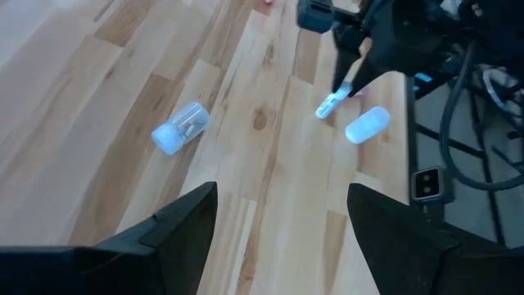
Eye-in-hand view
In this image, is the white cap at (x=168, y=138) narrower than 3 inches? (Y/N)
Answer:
Y
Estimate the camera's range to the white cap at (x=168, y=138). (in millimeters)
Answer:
286 millimeters
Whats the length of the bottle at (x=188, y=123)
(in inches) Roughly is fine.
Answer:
3 inches
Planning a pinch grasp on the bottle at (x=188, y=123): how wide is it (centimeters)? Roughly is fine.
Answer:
3 centimeters
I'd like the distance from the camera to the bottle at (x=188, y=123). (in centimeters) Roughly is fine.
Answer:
30 centimeters
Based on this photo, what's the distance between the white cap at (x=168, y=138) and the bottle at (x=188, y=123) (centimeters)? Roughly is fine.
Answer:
3 centimeters
